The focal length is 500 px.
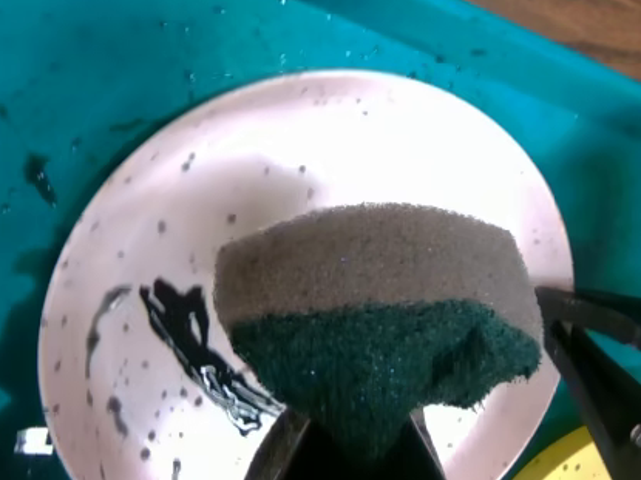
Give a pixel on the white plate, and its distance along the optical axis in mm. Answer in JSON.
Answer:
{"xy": [173, 216], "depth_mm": 167}

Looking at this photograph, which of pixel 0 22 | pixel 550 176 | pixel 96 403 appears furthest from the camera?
pixel 550 176

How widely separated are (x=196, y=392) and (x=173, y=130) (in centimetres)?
9.2

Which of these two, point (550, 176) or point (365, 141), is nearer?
point (365, 141)

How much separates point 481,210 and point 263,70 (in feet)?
0.304

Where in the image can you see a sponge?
(380,298)

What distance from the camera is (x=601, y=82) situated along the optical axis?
0.180 m

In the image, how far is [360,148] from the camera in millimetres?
174

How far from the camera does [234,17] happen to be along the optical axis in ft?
0.518

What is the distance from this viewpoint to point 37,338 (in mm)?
168

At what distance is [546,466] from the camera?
0.733 ft

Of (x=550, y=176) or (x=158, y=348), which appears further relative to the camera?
(x=550, y=176)

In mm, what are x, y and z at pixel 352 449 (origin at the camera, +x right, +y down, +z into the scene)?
(5, 30, 70)

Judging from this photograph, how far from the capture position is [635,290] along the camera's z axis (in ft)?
0.732

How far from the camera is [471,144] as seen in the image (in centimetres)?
17.3

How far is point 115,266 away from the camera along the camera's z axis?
16.5 cm

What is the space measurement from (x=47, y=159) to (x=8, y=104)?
1.8 cm

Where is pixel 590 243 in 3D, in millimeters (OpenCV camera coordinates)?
(118, 1, 211)

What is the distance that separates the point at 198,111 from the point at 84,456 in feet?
0.383
